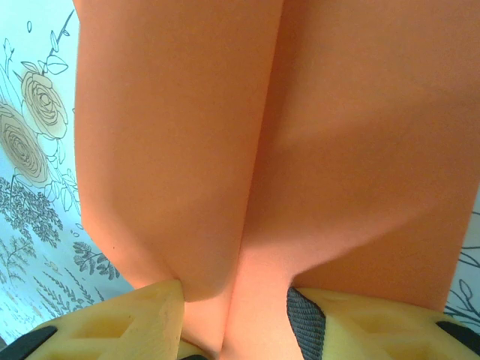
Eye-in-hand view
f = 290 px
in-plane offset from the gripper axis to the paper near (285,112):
right by 0.01 meters; up by 0.06 meters
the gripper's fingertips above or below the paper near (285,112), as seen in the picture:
below
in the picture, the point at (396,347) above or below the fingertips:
below
